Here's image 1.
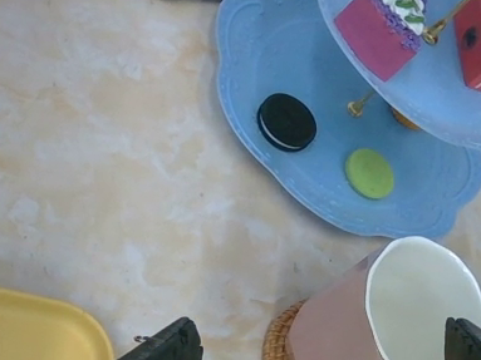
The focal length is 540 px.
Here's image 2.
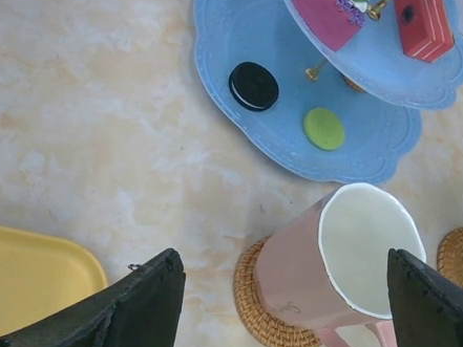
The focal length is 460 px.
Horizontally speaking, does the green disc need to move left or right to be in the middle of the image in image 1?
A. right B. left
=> B
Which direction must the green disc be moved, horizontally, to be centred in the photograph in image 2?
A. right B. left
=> B
